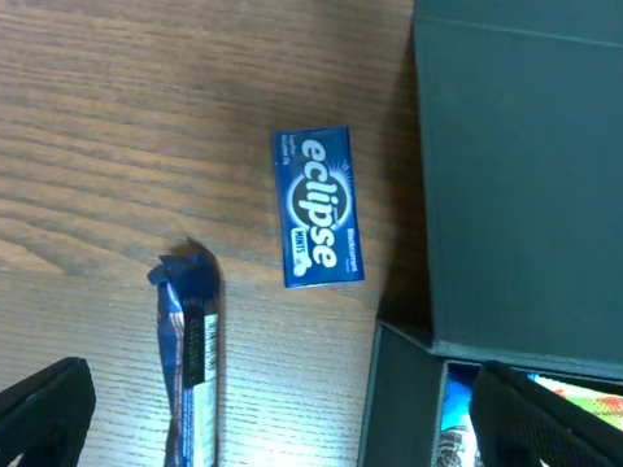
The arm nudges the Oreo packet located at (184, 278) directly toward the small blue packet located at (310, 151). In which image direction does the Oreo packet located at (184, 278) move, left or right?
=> right
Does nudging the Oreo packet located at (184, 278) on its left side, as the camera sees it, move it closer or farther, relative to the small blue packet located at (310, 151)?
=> closer
